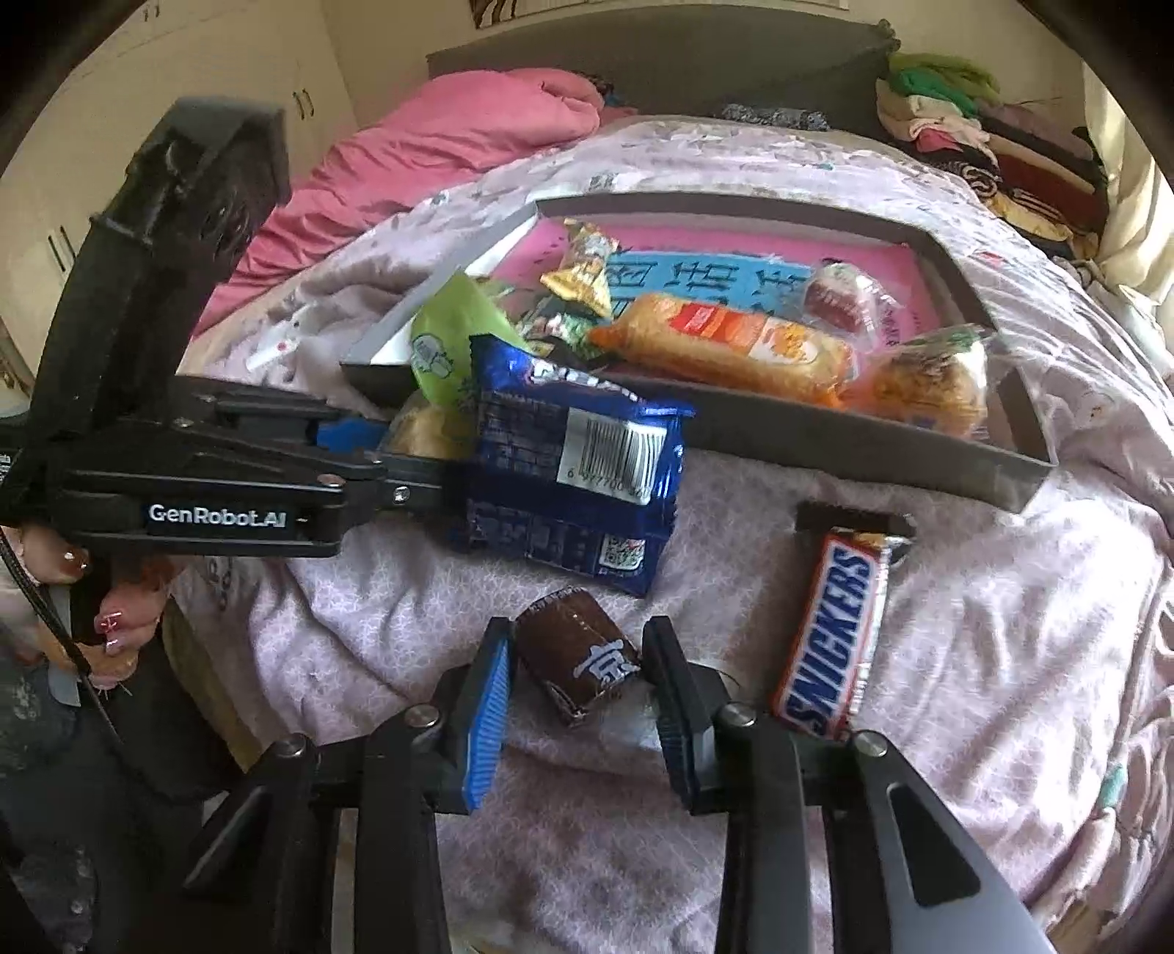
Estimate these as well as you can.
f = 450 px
the small brown wrapped sweet near (580,657) width estimate (metres) ... 0.024
the shiny blue foil packet near (569,478) vs the small brown wrapped sweet near (580,657) nearer ... small brown wrapped sweet
sensor-to-pink quilt near (456,140) distance (metres) ... 0.548
